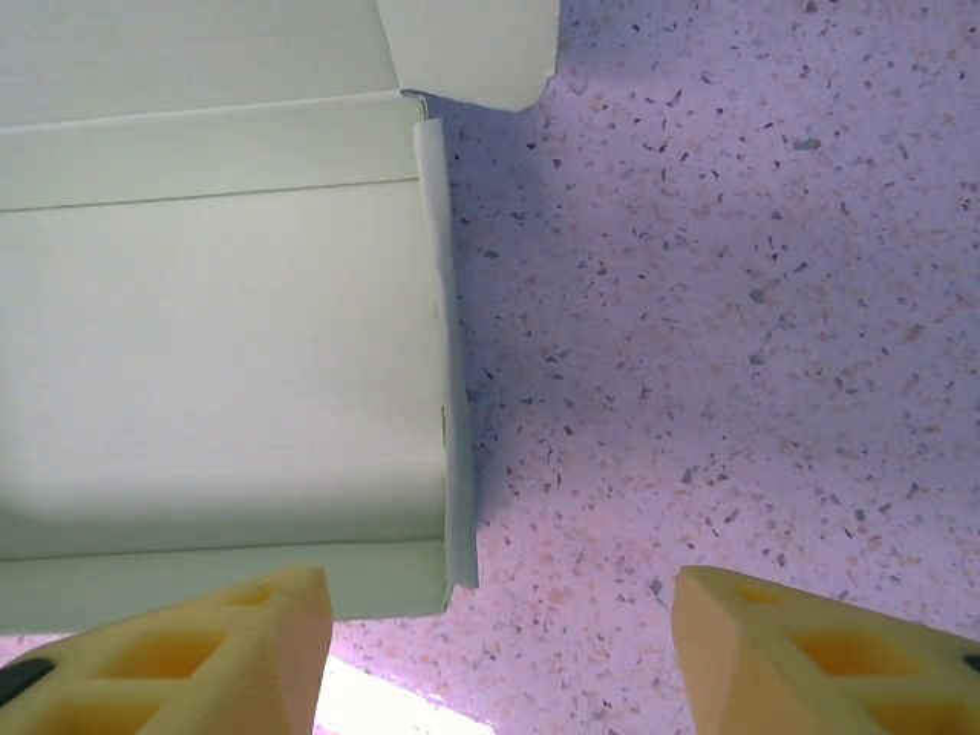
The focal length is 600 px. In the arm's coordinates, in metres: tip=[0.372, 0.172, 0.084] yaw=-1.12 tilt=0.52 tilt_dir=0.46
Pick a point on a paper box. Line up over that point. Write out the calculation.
Paper box: at (233, 397)
Going straight down, the gripper lands at: (501, 514)
Offset right in the image ≈ -0.074 m
Offset up in the image ≈ 0.033 m
Image right, in the arm's axes = (cos(yaw), sin(yaw)) = (cos(-1.12), sin(-1.12)) = (0.436, -0.900)
Image up, in the arm's axes = (-sin(yaw), cos(yaw)) = (0.900, 0.436)
Move = offset right * image right + offset up * image up = -0.074 * (0.436, -0.900) + 0.033 * (0.900, 0.436) = (-0.003, 0.081) m
New position = tip + move = (0.372, 0.172) + (-0.003, 0.081) = (0.369, 0.253) m
Distance to move = sqrt((-0.003)^2 + 0.081^2) = 0.081 m
Lined up before the move (within 0.02 m)? 0.081 >= 0.02, so no
